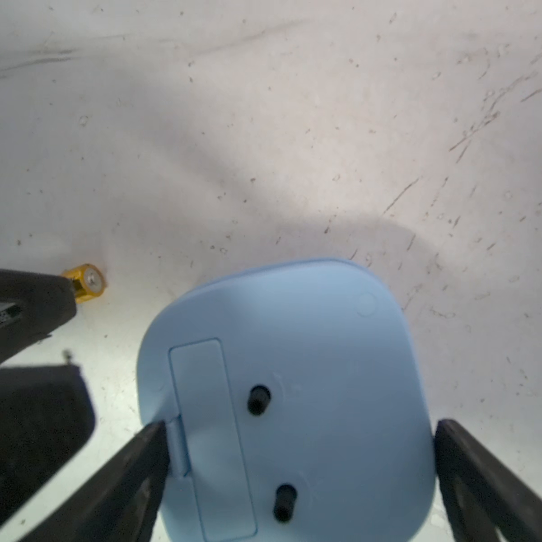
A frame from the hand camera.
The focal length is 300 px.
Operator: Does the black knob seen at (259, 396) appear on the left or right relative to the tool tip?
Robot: Left.
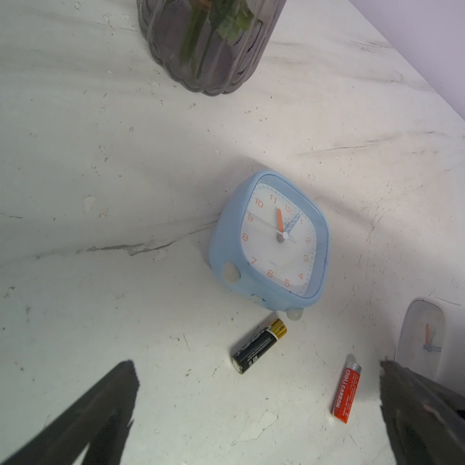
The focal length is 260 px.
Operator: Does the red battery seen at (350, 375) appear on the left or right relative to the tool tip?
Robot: Right.
